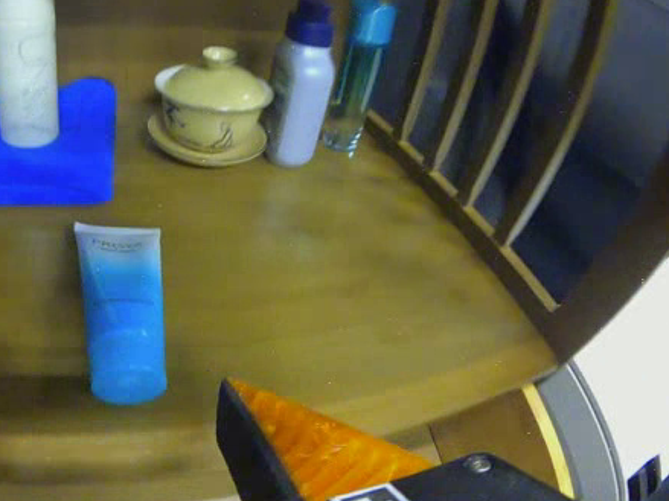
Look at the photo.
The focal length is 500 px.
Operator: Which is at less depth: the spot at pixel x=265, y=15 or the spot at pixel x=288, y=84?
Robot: the spot at pixel x=288, y=84
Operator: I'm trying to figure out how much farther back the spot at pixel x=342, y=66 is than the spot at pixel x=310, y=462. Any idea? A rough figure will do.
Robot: about 11 inches
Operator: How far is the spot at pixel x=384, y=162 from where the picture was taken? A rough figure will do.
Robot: about 17 inches
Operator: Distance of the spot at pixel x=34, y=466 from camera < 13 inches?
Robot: yes
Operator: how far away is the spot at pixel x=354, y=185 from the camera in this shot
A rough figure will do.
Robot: about 15 inches
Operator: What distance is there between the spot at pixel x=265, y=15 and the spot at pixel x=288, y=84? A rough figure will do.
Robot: about 5 inches
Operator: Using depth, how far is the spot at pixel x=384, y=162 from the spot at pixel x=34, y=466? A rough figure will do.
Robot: about 14 inches
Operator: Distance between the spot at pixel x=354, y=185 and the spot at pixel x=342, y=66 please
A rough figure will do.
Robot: about 4 inches
